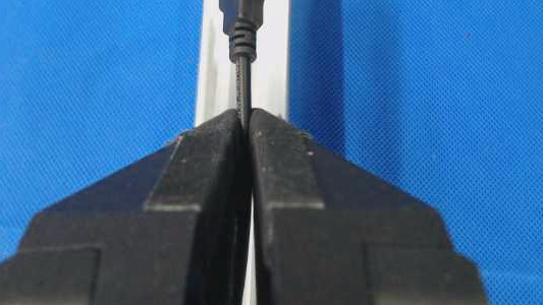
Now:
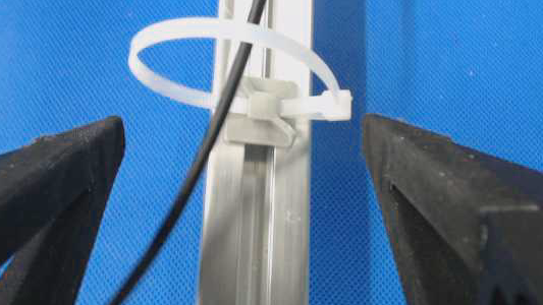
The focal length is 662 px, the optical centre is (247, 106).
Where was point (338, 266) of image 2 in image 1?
[317, 87]
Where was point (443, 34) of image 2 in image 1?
out of view
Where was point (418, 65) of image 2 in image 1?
out of view
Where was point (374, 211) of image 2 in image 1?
[347, 45]
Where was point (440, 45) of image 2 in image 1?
out of view
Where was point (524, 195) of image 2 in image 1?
on the gripper
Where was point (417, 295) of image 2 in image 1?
on the gripper
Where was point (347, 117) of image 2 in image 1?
out of view
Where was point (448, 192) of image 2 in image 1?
on the gripper
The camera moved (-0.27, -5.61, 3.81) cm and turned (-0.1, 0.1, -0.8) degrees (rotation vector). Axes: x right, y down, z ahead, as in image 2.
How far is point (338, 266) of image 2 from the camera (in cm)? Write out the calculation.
Match in image 1: (317, 87)
Lens distortion: small
With the camera's turn undone = (317, 87) rotated by (0.1, -0.1, 0.8) degrees = (316, 87)
Disparity in y = 87 - 266 = -179 px
Pixels from centre = 87 - 106 = -19 px
Depth = (focal length · move down - pixels from centre · move ahead) / disparity = (662 · (-5.61) - (-19) · 3.81) / (-179) = (-3713.82 - (-72.39)) / (-179) = -3641.43 / (-179) = 20.3 cm
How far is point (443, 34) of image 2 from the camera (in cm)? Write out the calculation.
Match in image 1: out of view, so can't triangulate
Estimated depth ≈ 23.5 cm
